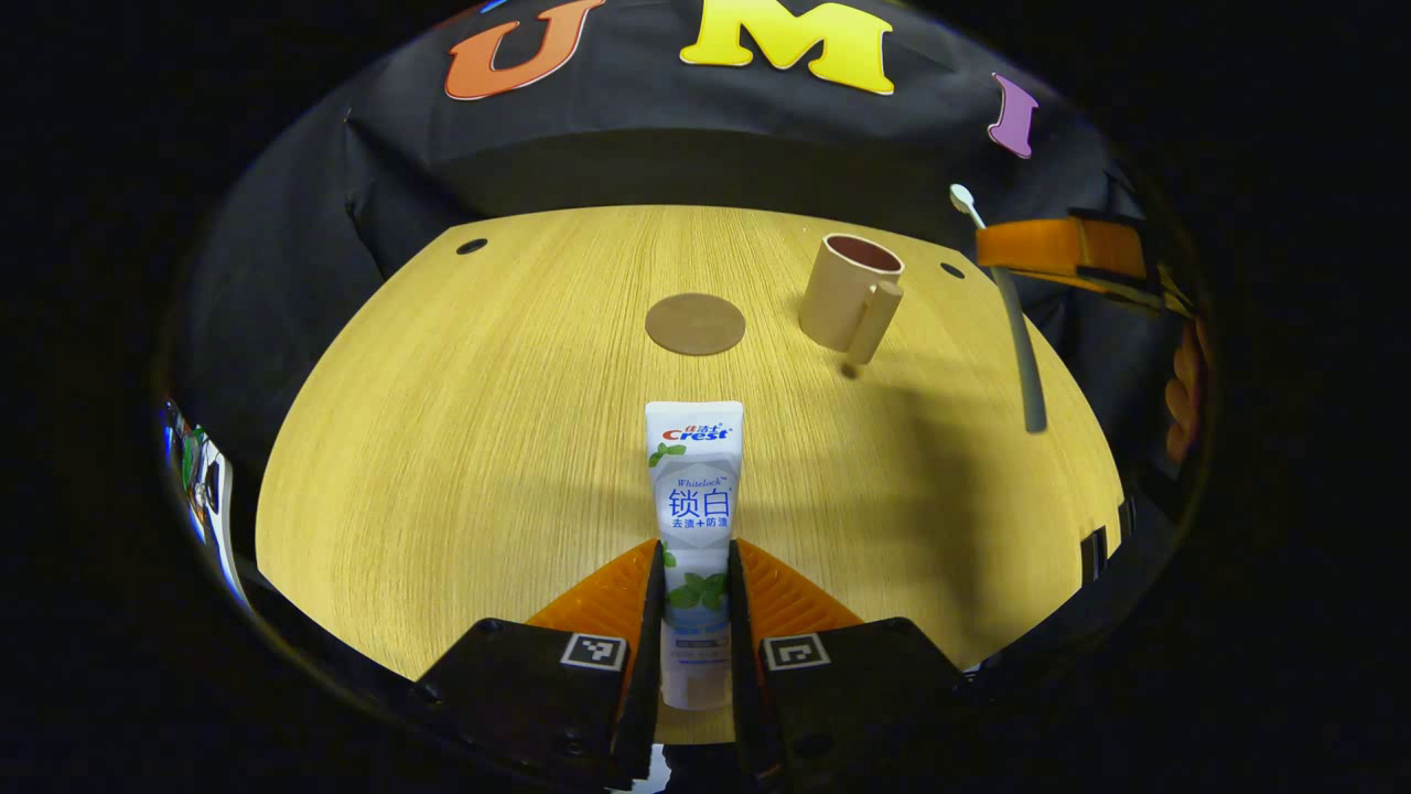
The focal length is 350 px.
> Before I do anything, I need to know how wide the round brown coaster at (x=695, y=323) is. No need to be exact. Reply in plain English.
To grasp the round brown coaster at (x=695, y=323), the gripper must open about 9 cm.
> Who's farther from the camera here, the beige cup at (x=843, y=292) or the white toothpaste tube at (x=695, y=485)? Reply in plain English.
Of the beige cup at (x=843, y=292) and the white toothpaste tube at (x=695, y=485), the more remote from the camera is the beige cup.
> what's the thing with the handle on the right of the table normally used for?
It's a mug, normally used for drinking hot or cold drinks.
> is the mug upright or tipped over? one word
Upright
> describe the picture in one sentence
A fisheye view of a gripper with orange fingers around a Crest toothpaste tube on a wooden table, with a mug and a round brown disc further back, a second orange gripper holding a toothbrush at right, and colourful letters on black cloth behind.
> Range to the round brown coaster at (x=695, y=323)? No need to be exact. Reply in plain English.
Measured from the camera, the round brown coaster at (x=695, y=323) is 31 cm away.
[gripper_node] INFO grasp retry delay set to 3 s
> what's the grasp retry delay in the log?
The grasp retry delay is set to 3 s.
